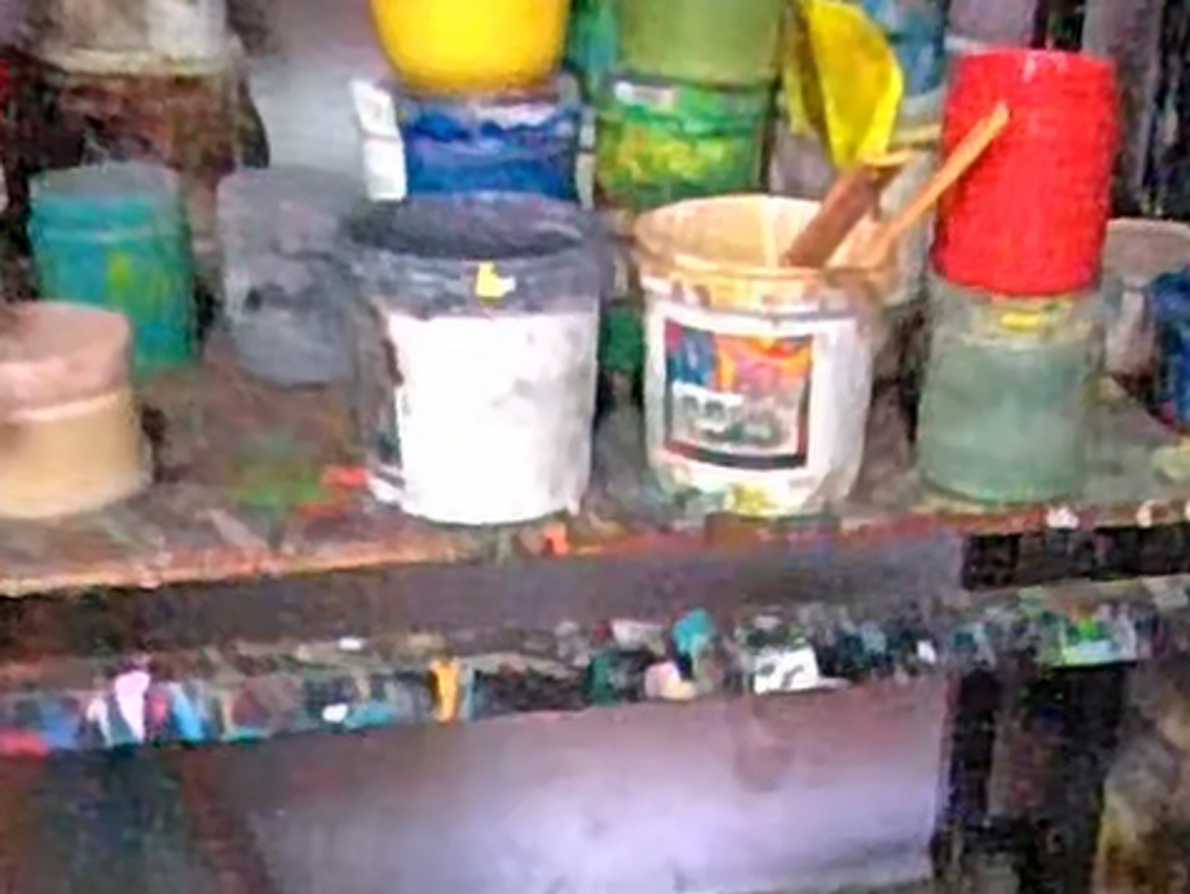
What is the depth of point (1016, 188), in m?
0.847
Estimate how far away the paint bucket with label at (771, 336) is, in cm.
91.8
